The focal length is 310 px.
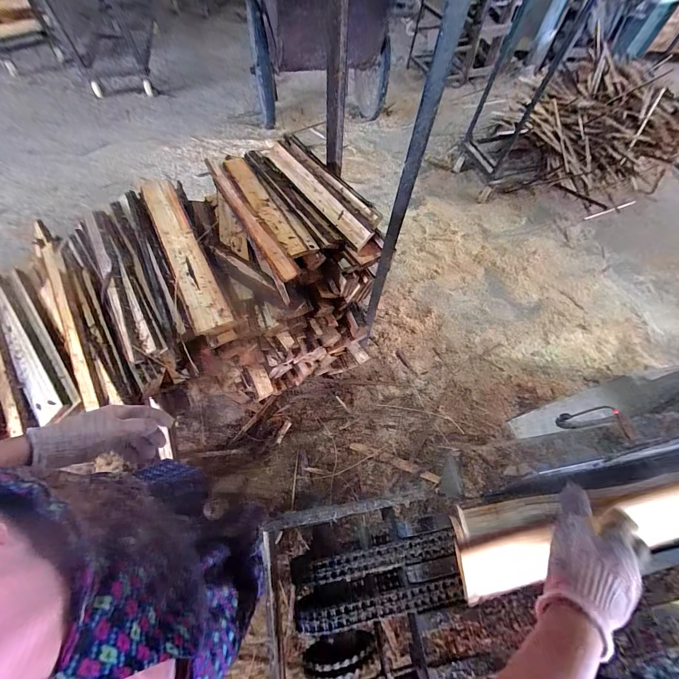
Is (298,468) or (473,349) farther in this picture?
(473,349)

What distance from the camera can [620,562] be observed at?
319 millimetres

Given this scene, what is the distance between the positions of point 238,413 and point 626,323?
6.984 ft

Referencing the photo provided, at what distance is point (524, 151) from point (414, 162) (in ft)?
6.533

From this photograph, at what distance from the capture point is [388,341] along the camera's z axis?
1623mm

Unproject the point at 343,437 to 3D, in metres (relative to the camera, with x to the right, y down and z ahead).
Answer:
(0.018, 0.435, 1.395)

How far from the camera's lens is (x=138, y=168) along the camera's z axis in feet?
7.318

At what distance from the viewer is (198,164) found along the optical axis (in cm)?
225.8

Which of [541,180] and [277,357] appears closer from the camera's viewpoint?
[277,357]

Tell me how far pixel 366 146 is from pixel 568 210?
4.719 feet

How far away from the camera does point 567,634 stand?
284mm

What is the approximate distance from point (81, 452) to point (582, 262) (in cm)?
243.7

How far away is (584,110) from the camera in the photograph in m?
1.890

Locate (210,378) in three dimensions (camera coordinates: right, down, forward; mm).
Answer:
(-381, 115, 929)

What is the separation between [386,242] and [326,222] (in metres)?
0.231

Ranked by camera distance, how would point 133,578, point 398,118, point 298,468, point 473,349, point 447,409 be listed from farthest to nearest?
point 398,118 > point 473,349 > point 447,409 > point 298,468 > point 133,578

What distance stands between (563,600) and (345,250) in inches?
33.61

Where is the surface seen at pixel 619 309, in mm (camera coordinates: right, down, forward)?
(1595, -173, 1796)

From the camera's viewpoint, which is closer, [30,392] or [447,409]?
[30,392]

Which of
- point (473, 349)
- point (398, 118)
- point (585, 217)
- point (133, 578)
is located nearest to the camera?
point (133, 578)

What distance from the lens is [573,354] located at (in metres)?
1.660

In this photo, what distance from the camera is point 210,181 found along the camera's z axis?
2238mm

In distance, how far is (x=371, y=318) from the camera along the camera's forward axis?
1.111 m
